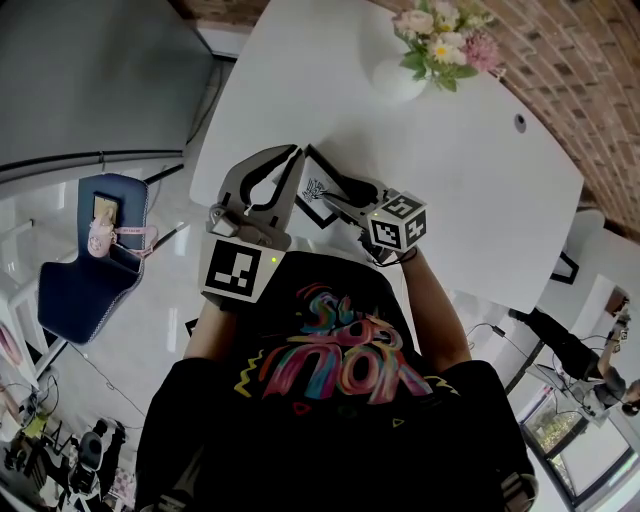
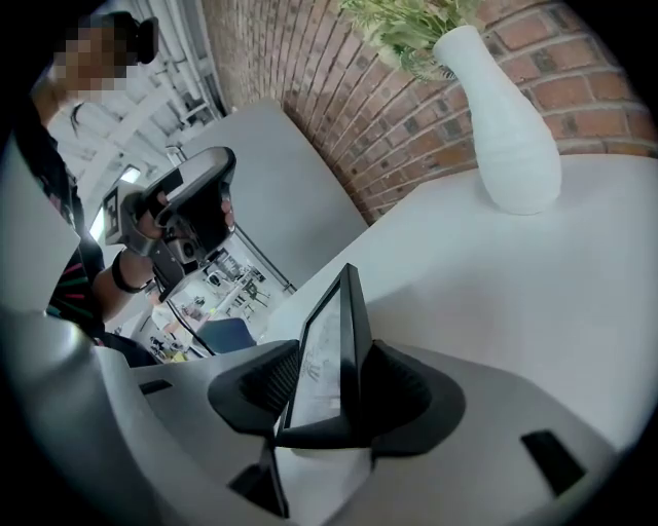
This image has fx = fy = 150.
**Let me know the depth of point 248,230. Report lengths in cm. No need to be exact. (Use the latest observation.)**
~62 centimetres

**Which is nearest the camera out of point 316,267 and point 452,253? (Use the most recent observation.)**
point 452,253

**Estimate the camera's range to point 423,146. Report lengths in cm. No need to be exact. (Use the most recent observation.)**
~35 centimetres

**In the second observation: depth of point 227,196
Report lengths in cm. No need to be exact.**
~16 centimetres

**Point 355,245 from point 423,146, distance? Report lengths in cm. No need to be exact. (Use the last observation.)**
~36 centimetres

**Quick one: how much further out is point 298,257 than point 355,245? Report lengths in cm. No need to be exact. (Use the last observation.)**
~31 centimetres

